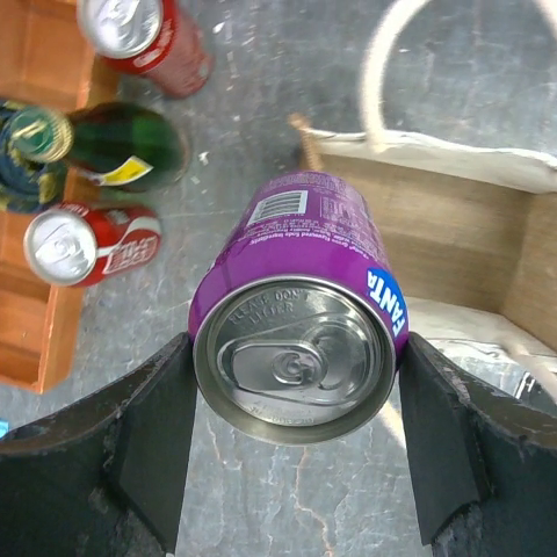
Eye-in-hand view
Question: How long would the red cola can near (x=79, y=244) be if I held it up to a ruler?
Answer: 11.1 cm

Question: How wide do my fingers need to spread to hold the red cola can near (x=79, y=244)?
Answer: 5.9 cm

Question: How much distance lies between the red cola can near (x=79, y=244) and the orange wooden tray near (x=1, y=325), point to point?
Answer: 21.4 cm

Question: In this picture, how far from the camera is the purple soda can near (x=297, y=316)?
Answer: 12.2 cm

